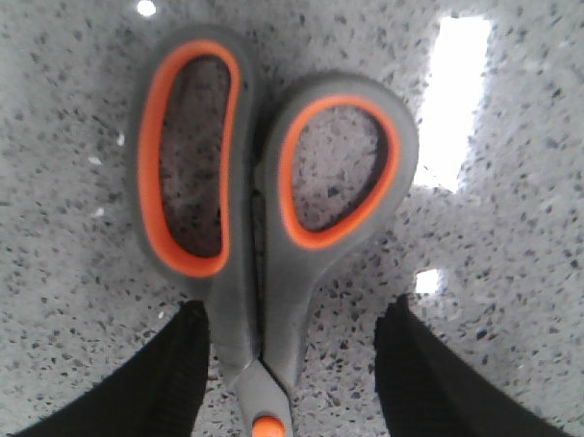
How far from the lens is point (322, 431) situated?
160 millimetres

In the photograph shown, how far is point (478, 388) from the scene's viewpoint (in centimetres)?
8.0

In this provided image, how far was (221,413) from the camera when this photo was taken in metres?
0.163

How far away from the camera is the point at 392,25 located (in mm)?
124

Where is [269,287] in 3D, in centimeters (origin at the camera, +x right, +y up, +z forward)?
(-0.6, -2.0, 13.8)

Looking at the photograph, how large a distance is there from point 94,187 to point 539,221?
0.130 meters

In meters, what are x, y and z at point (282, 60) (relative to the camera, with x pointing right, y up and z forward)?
(-0.003, 0.044, 0.130)

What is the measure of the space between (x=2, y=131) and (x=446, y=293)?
14.2 centimetres

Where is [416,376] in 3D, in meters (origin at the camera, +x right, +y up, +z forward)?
(0.023, -0.029, 0.089)

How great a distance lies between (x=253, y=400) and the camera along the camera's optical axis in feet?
0.503

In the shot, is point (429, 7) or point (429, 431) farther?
point (429, 7)

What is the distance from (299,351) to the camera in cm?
14.8

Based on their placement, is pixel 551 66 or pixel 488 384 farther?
pixel 551 66

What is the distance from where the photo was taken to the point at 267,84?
13.2cm

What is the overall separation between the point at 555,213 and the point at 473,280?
0.029m

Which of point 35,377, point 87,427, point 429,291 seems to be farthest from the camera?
point 35,377

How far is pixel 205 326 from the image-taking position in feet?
0.366

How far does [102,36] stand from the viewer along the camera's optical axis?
133mm

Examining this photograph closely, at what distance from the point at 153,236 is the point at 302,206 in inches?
1.73

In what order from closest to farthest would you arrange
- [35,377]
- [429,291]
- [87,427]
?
[87,427]
[429,291]
[35,377]

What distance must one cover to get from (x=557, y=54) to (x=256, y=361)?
120 mm

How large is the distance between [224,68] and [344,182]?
0.154 ft

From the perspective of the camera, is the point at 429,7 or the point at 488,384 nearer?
the point at 488,384
